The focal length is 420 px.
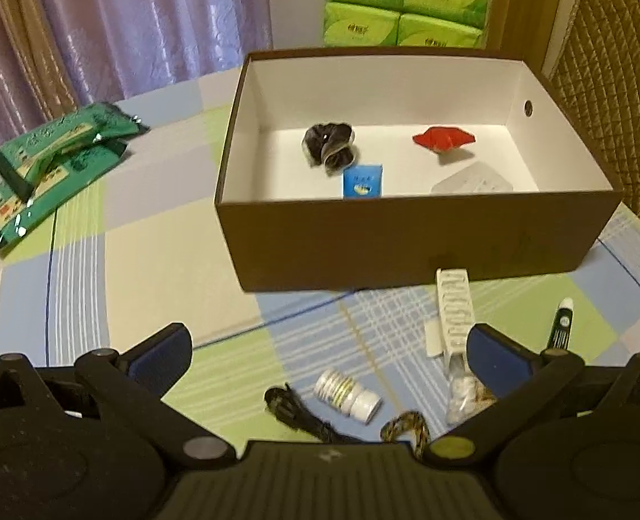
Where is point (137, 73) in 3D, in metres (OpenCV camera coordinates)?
(-0.661, -0.653, 1.303)

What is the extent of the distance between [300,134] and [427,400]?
13.75 inches

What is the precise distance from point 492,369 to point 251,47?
1516 millimetres

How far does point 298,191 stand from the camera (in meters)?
0.449

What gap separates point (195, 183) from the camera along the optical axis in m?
0.464

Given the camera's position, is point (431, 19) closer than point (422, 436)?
No

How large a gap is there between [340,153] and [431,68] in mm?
149

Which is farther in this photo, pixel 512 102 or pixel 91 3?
pixel 91 3

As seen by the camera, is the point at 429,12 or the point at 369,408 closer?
the point at 369,408

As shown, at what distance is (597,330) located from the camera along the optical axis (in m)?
0.333

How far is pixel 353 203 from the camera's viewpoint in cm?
28.4

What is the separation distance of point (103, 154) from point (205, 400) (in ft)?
1.150

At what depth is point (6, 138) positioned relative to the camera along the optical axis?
114.0 centimetres

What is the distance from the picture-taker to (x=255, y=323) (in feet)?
1.185

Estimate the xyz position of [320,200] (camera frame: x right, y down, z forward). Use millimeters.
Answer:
(0, -40, 282)

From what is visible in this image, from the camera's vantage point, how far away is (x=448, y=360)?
29.3cm

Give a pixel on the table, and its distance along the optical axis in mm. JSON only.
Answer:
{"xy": [123, 284], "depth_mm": 384}

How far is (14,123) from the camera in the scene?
1.121 m
